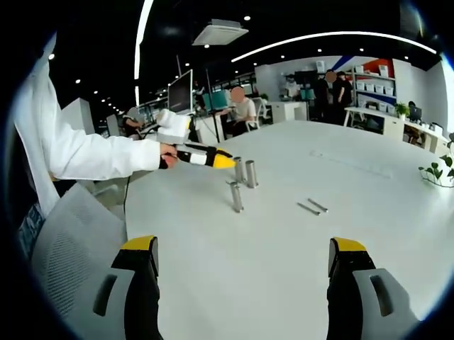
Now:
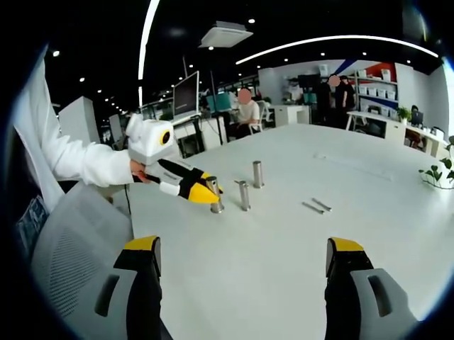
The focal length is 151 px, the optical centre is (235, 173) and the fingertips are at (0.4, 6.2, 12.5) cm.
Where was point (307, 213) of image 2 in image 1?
[302, 214]
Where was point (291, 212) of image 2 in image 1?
[285, 213]
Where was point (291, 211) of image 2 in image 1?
[286, 212]
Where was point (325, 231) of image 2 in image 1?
[321, 233]
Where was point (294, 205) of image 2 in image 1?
[288, 205]
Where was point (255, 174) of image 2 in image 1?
[249, 174]
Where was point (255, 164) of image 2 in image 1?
[247, 164]
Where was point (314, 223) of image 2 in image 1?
[310, 224]
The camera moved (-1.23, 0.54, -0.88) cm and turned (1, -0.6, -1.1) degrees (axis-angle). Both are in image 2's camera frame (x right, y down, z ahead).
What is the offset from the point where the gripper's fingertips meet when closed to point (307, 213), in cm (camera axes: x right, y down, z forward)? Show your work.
Same point in image 1: (302, 214)
Lens distortion: too large to triangulate
Depth by eye ≈ 25.4 cm
Right of the camera ≈ 13.5 cm
Down from the camera ≈ 7.5 cm
Offset = (right, down, depth) - fingertips = (13.5, 7.5, 25.4) - (0.4, 6.2, 12.5) = (13.1, 1.3, 12.9) cm
Between the fingers? no
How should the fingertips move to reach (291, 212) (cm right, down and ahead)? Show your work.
Same point in image 1: (285, 213)
Lens distortion: small
With the camera's turn undone = (285, 213) rotated by (-1, 0.6, 1.1) degrees = (286, 217)
Parallax in x = 286 - 291 = -5 px, too small to triangulate
Depth by eye ≈ 26.7 cm
Right of the camera ≈ 10.6 cm
Down from the camera ≈ 7.4 cm
Offset = (right, down, depth) - fingertips = (10.6, 7.4, 26.7) - (0.4, 6.2, 12.5) = (10.2, 1.2, 14.2) cm
Between the fingers? no
